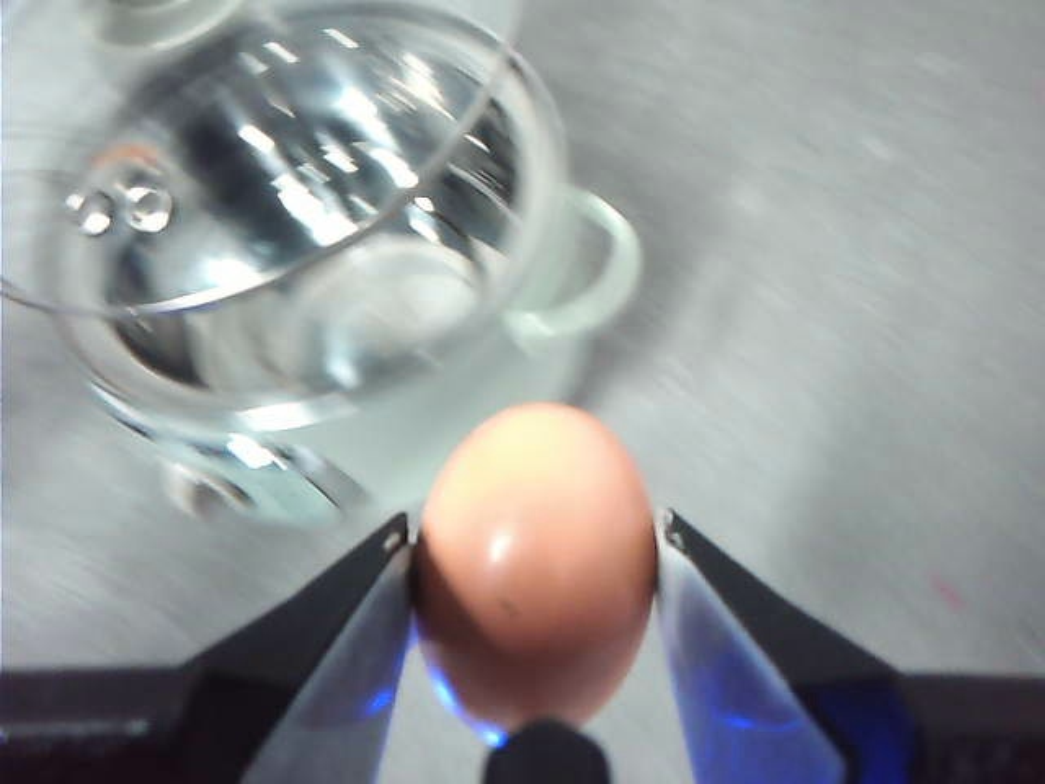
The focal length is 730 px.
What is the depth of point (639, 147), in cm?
49.4
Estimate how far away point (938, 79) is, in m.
0.48
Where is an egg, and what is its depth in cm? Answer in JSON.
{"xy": [534, 556], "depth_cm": 11.0}
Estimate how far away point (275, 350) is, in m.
0.41
